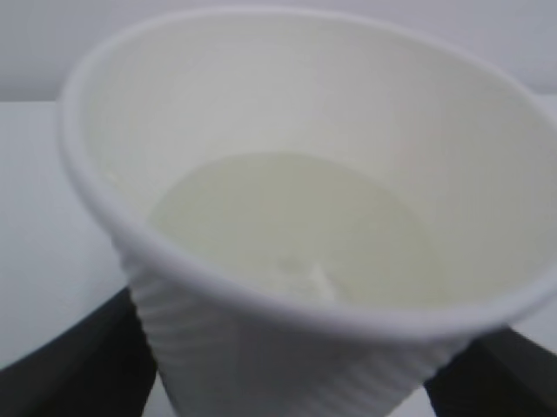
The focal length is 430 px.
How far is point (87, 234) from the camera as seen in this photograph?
0.642 feet

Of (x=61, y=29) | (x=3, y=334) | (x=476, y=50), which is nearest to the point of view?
(x=3, y=334)

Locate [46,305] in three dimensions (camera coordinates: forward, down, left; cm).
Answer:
(16.6, 4.3, 8.9)

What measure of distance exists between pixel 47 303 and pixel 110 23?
0.192m

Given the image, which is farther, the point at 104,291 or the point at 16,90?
the point at 16,90

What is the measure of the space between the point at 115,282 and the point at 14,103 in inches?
6.45

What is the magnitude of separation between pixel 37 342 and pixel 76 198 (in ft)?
0.258

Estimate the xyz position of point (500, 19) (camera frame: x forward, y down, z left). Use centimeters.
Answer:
(34.5, -14.0, -17.8)

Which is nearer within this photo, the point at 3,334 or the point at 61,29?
the point at 3,334

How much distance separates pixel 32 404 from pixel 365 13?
0.319 metres

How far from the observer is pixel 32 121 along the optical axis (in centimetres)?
25.8

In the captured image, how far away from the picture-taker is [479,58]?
367 millimetres

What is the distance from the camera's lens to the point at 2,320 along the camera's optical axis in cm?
15.9

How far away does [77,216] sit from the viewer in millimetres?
204

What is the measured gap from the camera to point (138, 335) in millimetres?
87

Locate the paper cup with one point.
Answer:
[305,218]

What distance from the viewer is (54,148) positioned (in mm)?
241

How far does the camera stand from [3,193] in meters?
0.209
